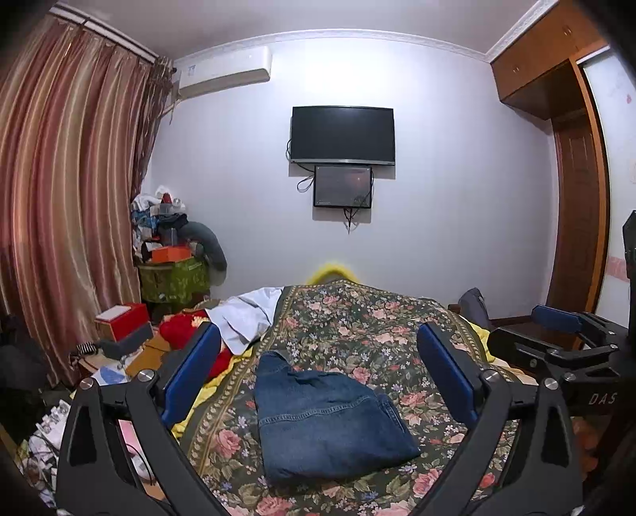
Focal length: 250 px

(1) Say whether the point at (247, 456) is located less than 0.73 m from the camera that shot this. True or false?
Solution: true
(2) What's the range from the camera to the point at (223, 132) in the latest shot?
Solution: approximately 1.69 m
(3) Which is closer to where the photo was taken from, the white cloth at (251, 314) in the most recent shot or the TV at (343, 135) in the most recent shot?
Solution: the white cloth
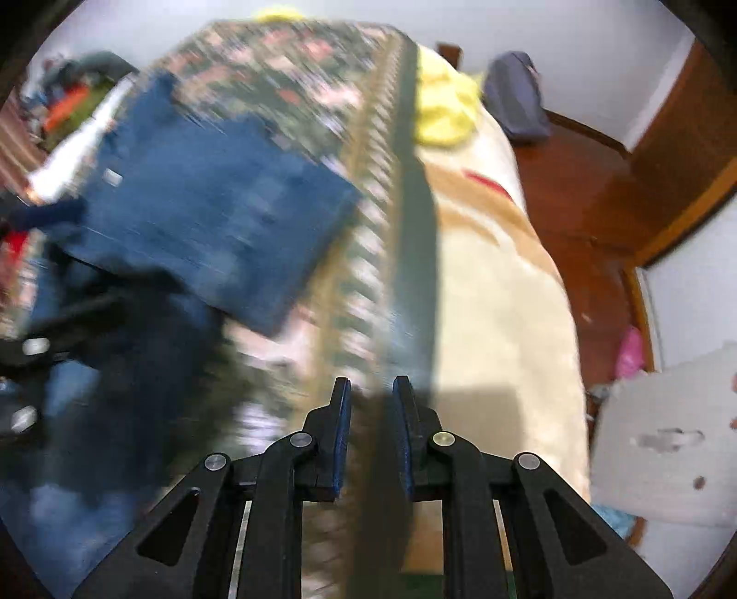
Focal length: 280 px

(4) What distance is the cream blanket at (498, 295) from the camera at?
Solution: approximately 0.16 m
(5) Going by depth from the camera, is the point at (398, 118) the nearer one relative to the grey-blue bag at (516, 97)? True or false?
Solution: true
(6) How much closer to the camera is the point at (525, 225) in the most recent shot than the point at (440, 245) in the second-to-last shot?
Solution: 1.47 m
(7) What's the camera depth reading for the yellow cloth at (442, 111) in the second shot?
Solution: approximately 0.26 m
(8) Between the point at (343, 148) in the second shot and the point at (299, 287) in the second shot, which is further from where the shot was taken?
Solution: the point at (343, 148) in the second shot
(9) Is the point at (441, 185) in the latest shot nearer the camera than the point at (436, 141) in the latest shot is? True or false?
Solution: true
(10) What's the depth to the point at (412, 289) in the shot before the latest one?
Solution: approximately 1.78 m
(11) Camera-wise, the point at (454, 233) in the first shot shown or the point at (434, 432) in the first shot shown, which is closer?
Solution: the point at (434, 432) in the first shot shown
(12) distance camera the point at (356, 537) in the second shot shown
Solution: approximately 0.10 m
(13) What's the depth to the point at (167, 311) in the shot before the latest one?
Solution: approximately 1.56 m
